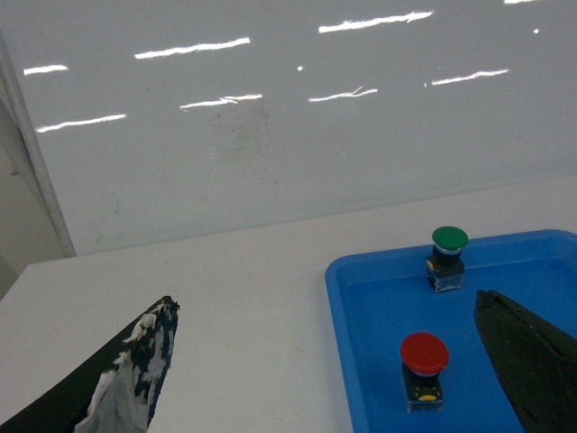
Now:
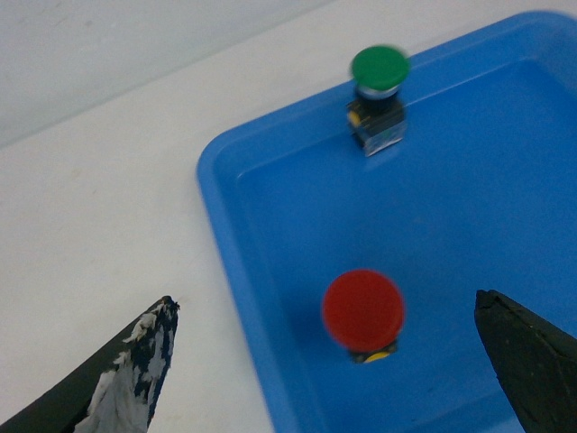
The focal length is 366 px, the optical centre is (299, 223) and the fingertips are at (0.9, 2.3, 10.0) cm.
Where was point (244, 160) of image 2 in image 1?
[355, 275]
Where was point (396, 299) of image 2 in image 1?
[444, 349]
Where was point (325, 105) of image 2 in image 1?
[411, 255]
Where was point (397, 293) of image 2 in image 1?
[445, 347]
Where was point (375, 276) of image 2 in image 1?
[432, 336]
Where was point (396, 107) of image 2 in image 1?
[458, 263]
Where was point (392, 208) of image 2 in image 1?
[449, 326]
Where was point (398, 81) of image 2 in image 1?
[460, 246]
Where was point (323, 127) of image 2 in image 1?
[409, 268]
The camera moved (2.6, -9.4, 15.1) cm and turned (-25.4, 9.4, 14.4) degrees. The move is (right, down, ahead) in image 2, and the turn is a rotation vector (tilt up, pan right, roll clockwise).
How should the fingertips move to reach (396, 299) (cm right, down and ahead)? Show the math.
Match in image 1: (444, 349)
Lens distortion: small
Without the rotation = (444, 349) rotated by (25.4, -9.4, -14.4) degrees = (379, 152)
Shift in y = 152 - 299 = -147 px
Pixels from centre = 152 - 223 = -71 px
Depth = (focal length * move down - pixels from centre * move ahead) / shift = (366 * (-9.4) - (-71) * 15.1) / (-147) = (-3440.4 - (-1072.1)) / (-147) = -2368.3 / (-147) = 16.1 cm
Right of the camera = (x - centre x) * depth / focal length = (396 - 299) * 16.1 / 366 = 4.3 cm
Down from the camera = (y - centre y) * depth / focal length = (299 - 223) * 16.1 / 366 = 3.3 cm
From the fingertips = (right, down, depth) - fingertips = (4.3, 3.3, 16.1) - (0.9, 2.3, 10.0) = (3.4, 1.0, 6.1) cm
Between the fingers? no
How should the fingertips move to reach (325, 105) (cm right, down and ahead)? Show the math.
Match in image 1: (411, 255)
Lens distortion: small
Without the rotation = (411, 255) rotated by (25.4, -9.4, -14.4) degrees = (337, 67)
Shift in y = 67 - 105 = -38 px
Pixels from centre = 67 - 223 = -156 px
Depth = (focal length * move down - pixels from centre * move ahead) / shift = (366 * (-9.4) - (-156) * 15.1) / (-38) = (-3440.4 - (-2355.6)) / (-38) = -1084.8 / (-38) = 28.5 cm
Right of the camera = (x - centre x) * depth / focal length = (325 - 299) * 28.5 / 366 = 2.0 cm
Down from the camera = (y - centre y) * depth / focal length = (105 - 223) * 28.5 / 366 = -9.2 cm
From the fingertips = (right, down, depth) - fingertips = (2.0, -9.2, 28.5) - (0.9, 2.3, 10.0) = (1.1, -11.5, 18.5) cm
Between the fingers? no
